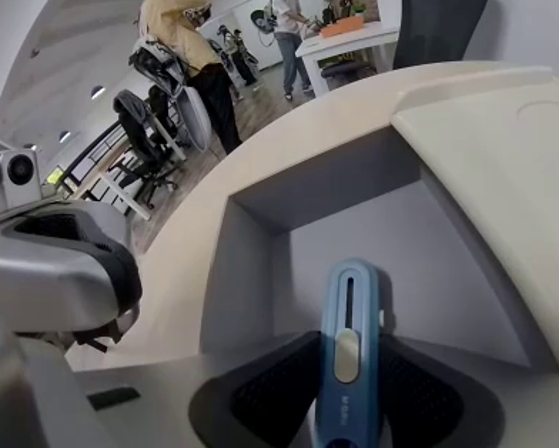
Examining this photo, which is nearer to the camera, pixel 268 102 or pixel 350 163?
pixel 350 163

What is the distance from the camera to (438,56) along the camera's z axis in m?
0.56

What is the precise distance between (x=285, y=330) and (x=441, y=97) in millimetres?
169

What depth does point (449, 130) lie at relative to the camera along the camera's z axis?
0.08 metres

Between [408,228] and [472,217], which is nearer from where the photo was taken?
[472,217]

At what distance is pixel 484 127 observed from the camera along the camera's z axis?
0.07 m

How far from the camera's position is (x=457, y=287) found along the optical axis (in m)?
0.09

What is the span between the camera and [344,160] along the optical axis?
0.412ft

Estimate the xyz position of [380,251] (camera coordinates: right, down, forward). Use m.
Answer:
(0.062, 0.018, 0.124)

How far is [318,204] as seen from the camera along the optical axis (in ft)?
0.51

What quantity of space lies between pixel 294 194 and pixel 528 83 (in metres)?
0.18

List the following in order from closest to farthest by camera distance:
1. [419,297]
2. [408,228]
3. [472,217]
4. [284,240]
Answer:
[472,217] → [419,297] → [408,228] → [284,240]

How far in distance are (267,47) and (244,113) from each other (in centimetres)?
245.8

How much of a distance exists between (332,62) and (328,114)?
1.01 m

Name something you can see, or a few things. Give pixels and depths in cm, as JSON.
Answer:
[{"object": "open grey box", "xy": [250, 267], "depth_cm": 14.6}]

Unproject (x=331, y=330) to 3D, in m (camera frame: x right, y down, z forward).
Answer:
(0.023, 0.052, 0.096)

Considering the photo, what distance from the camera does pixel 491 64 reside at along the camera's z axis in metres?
0.24

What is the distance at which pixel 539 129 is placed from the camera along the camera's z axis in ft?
0.16
